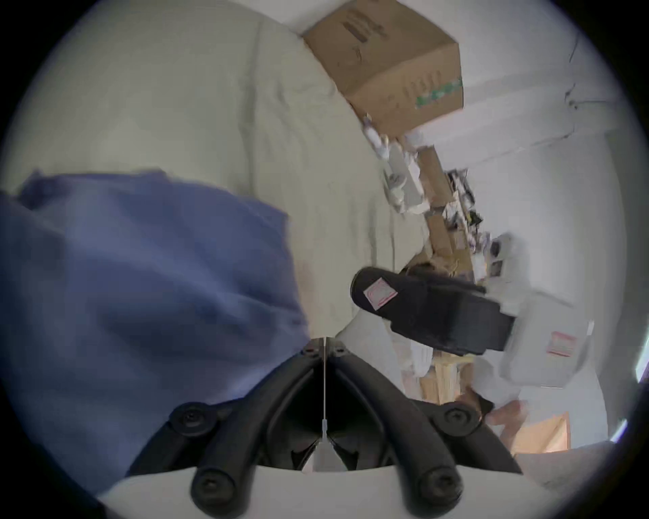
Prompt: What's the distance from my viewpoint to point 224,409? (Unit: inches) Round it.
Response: 2

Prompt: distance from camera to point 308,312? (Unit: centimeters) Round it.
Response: 19

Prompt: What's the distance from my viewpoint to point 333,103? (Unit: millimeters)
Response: 408

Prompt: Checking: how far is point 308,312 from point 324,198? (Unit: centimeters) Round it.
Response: 15

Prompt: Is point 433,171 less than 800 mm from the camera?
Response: No

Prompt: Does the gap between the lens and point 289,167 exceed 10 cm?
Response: Yes

